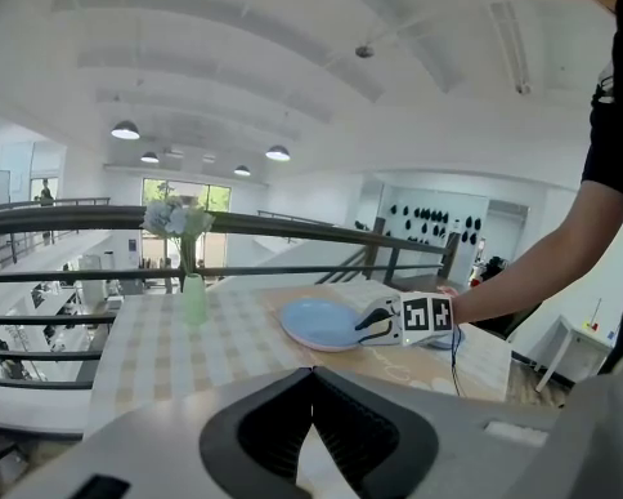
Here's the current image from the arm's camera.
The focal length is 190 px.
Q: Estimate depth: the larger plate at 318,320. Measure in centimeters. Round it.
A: Approximately 55cm
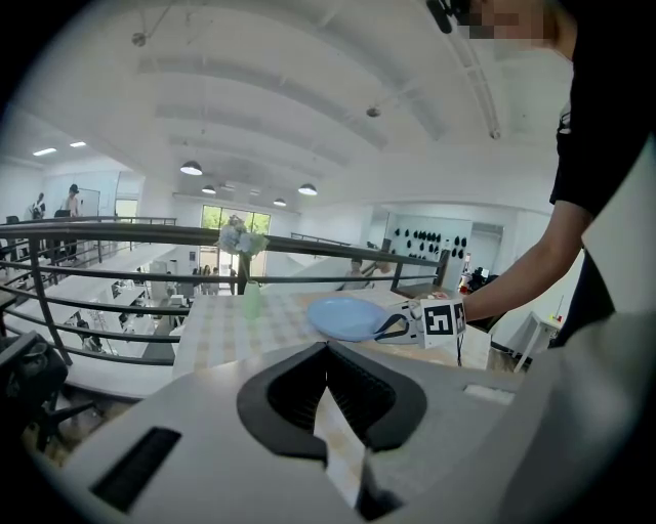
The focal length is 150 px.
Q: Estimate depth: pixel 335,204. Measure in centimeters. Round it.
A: Approximately 480cm
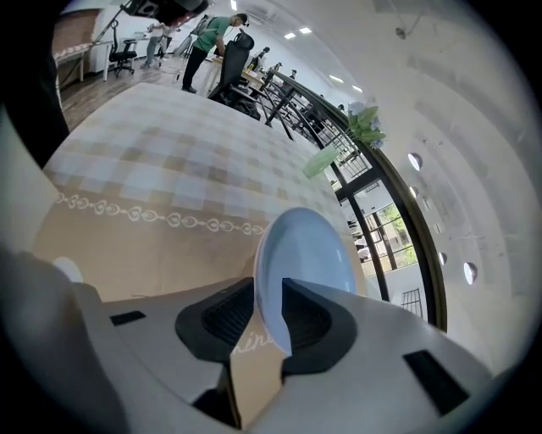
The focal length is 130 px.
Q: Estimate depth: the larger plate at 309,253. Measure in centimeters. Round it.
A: Approximately 24cm
